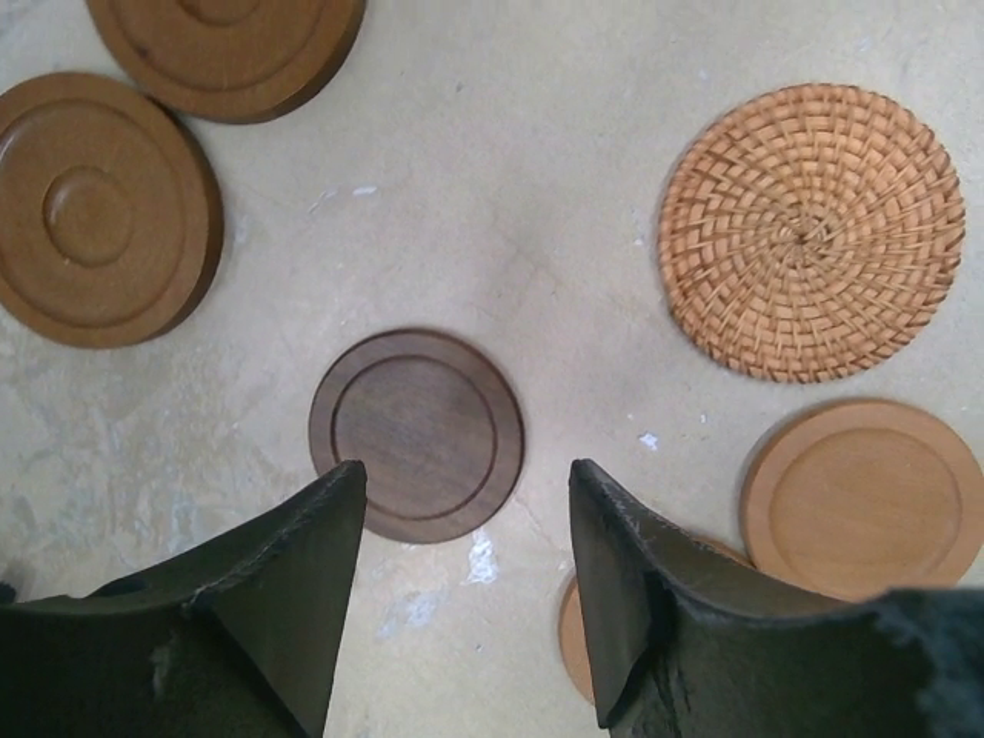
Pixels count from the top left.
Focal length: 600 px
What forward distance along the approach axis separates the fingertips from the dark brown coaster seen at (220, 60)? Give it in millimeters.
I'd say 160 mm.
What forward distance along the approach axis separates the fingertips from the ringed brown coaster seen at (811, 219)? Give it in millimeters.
I'd say 106 mm.
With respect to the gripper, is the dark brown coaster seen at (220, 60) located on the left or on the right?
I'm going with left.
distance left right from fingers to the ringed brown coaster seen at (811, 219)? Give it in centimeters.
12.3 cm right, more or less.
